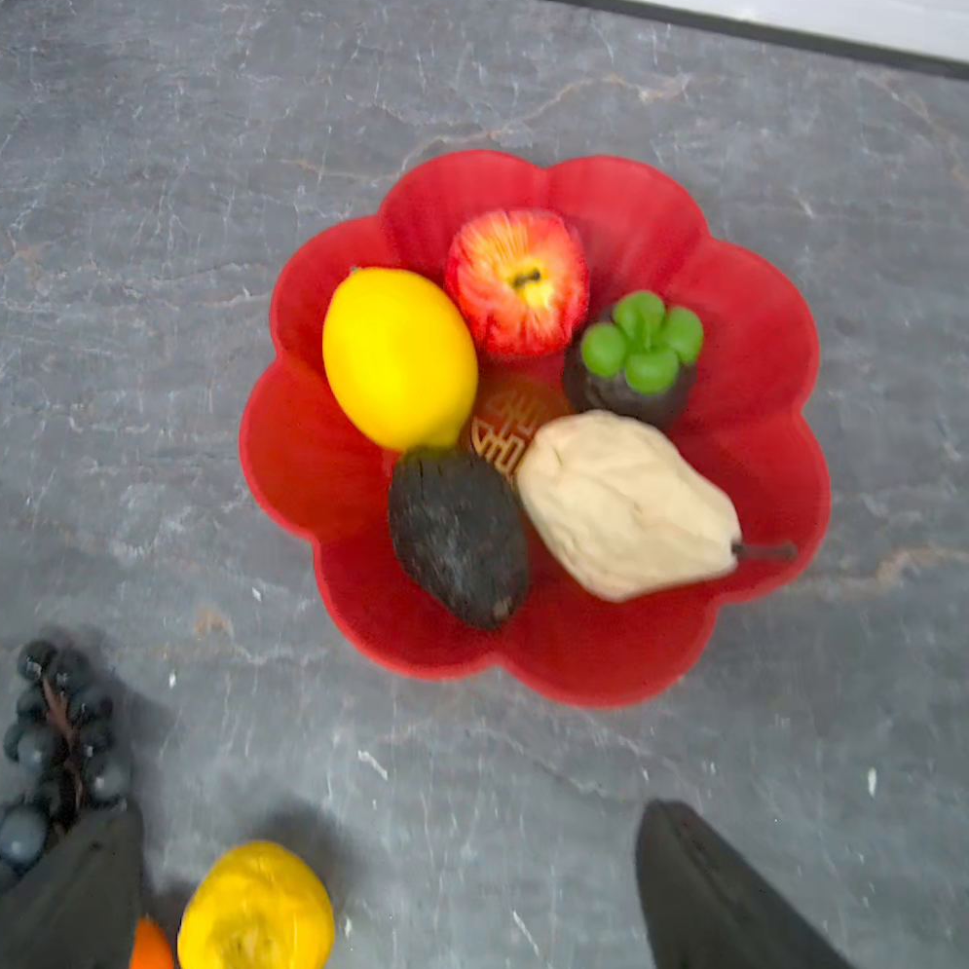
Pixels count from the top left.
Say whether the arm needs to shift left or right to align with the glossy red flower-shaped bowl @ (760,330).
right
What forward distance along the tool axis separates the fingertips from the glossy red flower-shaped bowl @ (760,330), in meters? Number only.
0.228
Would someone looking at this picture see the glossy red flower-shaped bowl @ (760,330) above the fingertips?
yes
